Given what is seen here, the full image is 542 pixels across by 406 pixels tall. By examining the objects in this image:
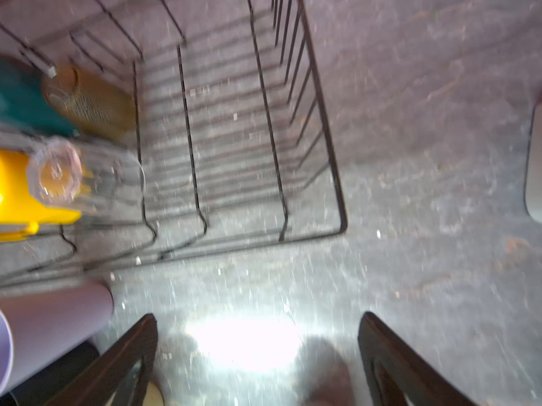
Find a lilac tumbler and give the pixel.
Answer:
[4, 337]

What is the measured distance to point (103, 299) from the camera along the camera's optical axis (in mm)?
308

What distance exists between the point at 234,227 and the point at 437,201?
244mm

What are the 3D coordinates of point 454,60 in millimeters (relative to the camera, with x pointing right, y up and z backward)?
(217, 158, -283)

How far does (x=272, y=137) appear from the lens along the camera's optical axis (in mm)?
307

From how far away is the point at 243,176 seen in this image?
1.013 ft

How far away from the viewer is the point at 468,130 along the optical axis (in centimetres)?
27.6

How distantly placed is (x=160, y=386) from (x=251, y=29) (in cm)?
48.2

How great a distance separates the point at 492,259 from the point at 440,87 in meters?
0.189

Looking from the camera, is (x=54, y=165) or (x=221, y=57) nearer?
(x=54, y=165)

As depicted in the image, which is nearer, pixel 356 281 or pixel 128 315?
pixel 356 281

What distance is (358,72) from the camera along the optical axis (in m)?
0.298

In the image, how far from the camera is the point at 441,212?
0.273 metres

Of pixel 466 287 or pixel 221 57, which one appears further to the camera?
pixel 221 57

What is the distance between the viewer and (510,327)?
255 millimetres

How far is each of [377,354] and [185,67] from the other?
0.387 m

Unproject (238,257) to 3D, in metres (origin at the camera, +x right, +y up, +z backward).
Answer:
(-0.044, -0.067, -0.302)

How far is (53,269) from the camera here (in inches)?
13.45
